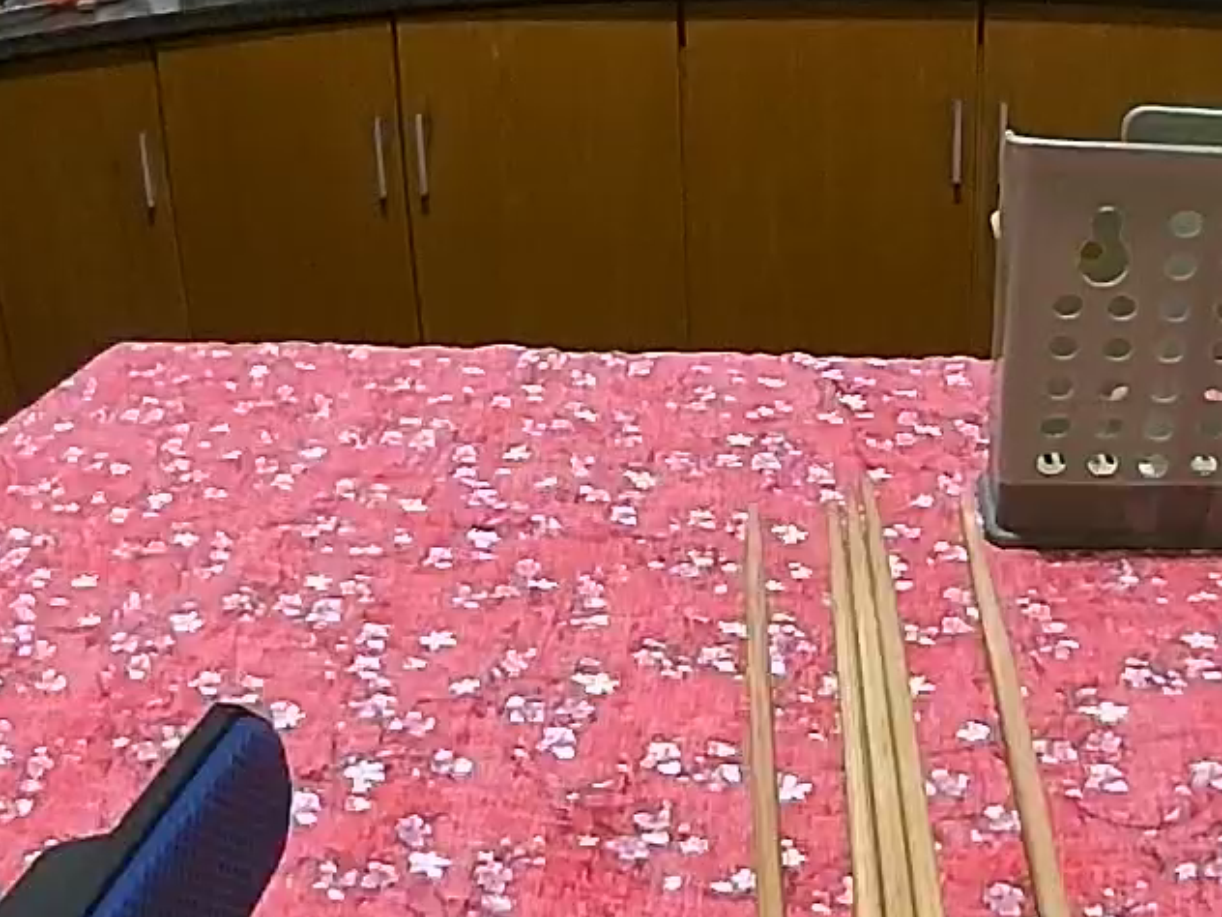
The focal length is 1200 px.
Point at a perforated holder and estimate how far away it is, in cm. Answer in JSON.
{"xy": [1192, 266], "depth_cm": 36.6}
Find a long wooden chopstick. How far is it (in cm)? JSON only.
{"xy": [762, 718], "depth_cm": 31.8}
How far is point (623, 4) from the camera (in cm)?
145.3
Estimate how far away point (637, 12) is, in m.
1.455
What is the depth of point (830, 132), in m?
1.506
